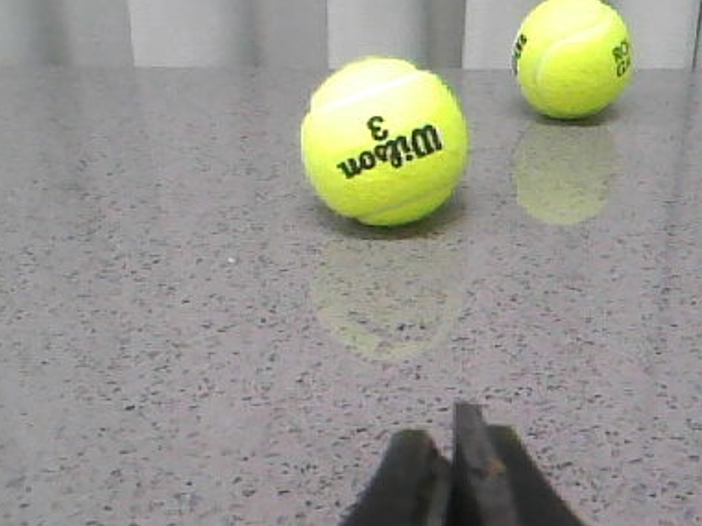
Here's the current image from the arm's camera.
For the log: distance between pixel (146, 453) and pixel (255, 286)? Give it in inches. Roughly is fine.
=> The distance is about 4 in.
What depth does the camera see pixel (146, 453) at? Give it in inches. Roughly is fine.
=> 10 in from the camera.
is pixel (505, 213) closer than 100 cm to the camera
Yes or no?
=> yes
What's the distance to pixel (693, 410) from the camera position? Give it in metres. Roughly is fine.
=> About 0.26 m.
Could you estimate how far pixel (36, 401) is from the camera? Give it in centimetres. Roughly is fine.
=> It's about 29 cm away.
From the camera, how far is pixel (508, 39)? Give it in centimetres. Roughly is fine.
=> Roughly 64 cm.
